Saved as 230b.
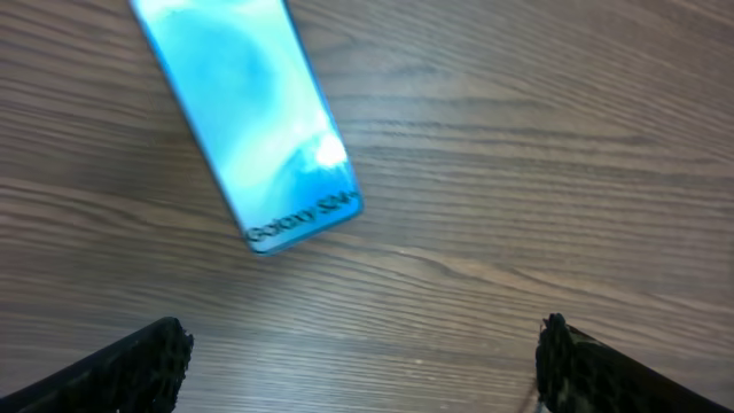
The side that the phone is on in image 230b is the left.
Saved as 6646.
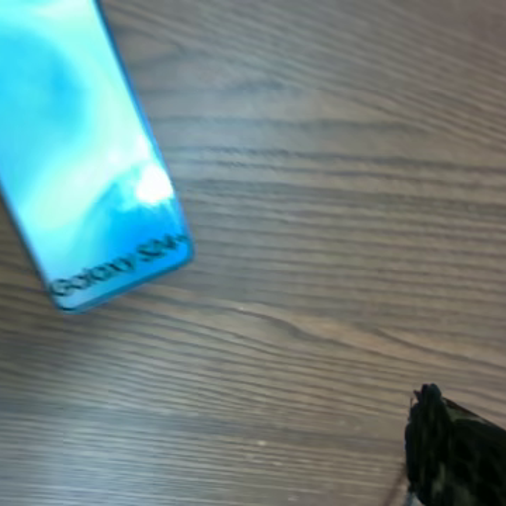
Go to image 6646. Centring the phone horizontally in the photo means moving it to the right.
